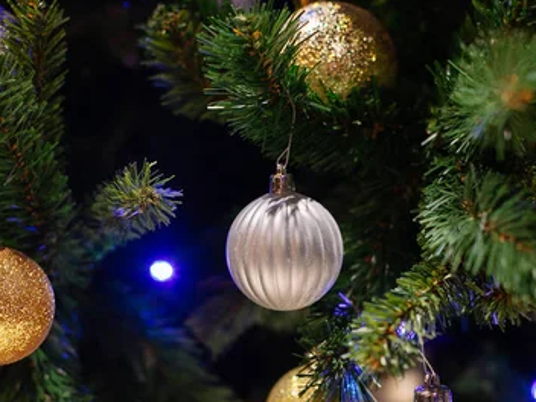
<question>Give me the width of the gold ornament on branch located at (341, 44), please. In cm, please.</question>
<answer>approximately 6.4 cm</answer>
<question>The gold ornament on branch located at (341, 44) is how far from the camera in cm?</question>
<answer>approximately 62.4 cm</answer>
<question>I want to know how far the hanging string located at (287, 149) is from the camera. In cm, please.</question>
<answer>approximately 58.9 cm</answer>
